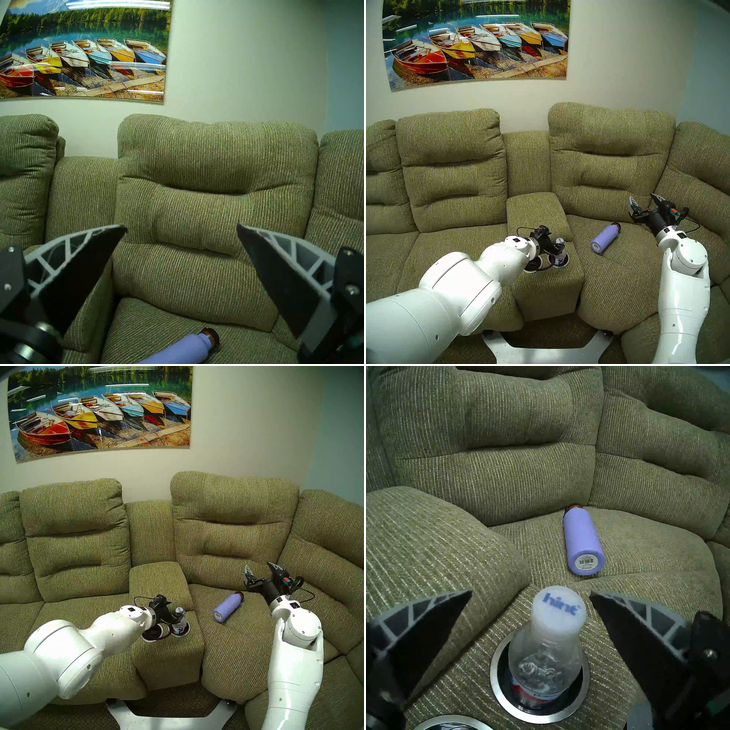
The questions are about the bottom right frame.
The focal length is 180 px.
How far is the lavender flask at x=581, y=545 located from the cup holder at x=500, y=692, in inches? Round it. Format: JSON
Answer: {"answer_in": 11}
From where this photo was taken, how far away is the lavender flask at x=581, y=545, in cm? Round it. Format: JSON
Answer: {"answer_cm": 35}
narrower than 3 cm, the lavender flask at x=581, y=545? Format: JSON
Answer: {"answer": false}
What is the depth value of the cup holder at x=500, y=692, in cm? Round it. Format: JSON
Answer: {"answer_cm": 16}
